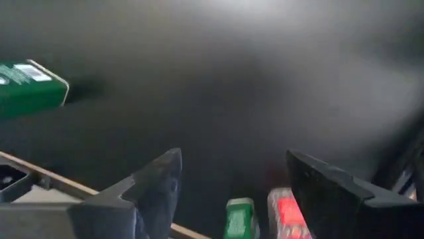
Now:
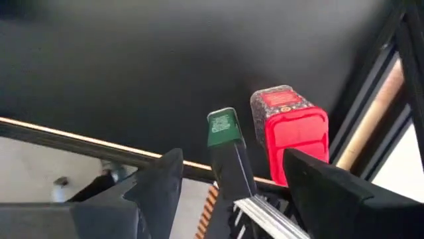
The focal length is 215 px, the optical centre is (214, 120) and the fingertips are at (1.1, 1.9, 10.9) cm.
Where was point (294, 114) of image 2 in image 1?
out of view
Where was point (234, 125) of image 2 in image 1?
[250, 226]
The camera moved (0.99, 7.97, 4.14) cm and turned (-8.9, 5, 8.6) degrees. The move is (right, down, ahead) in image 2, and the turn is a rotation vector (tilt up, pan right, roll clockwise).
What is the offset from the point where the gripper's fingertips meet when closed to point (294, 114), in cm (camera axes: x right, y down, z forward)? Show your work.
Same point in image 1: out of view, so can't triangulate
Depth by eye ~ 16.4 cm
Right of the camera = (x - centre x) * depth / focal length = (294 - 214) * 16.4 / 215 = 6.1 cm
Down from the camera = (y - centre y) * depth / focal length = (114 - 120) * 16.4 / 215 = -0.5 cm
From the fingertips = (right, down, depth) - fingertips = (6.1, -0.5, 16.4) - (1.1, 1.9, 10.9) = (5.0, -2.4, 5.5) cm
Between the fingers? no
